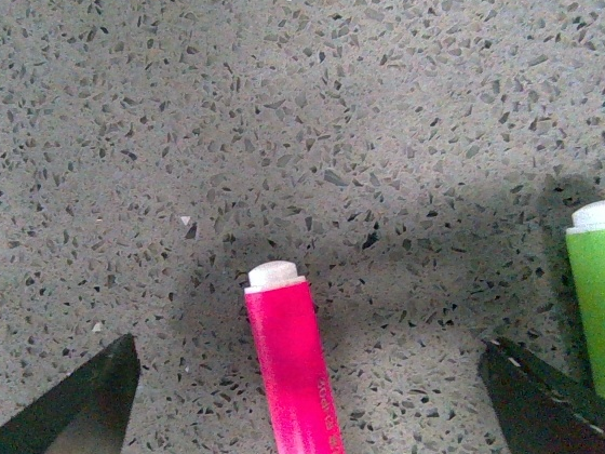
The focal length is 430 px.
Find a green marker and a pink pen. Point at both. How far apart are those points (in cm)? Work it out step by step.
Green marker: at (597, 302), depth ~ 9.3 cm
Pink pen: at (297, 388), depth ~ 10.3 cm
Gap across the image ~ 6.8 cm
Depth gap = 10.3 - 9.3 = 1.0 cm
Straight-line distance = sqrt(gap across the image**2 + depth gap**2) = sqrt(6.8**2 + 1.0**2) = 6.9 cm
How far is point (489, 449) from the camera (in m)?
0.106
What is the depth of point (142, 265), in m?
0.121
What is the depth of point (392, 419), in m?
0.109
